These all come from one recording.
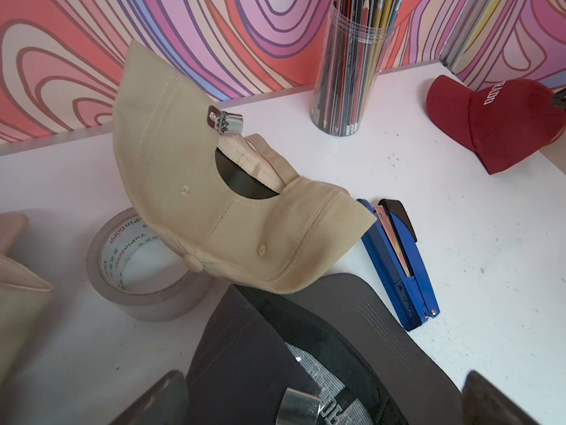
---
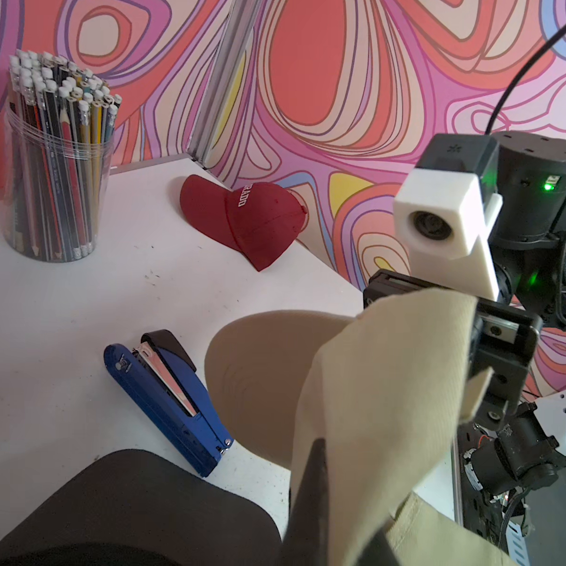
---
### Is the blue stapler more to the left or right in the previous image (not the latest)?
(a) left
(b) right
(b) right

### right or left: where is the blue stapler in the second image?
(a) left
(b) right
(a) left

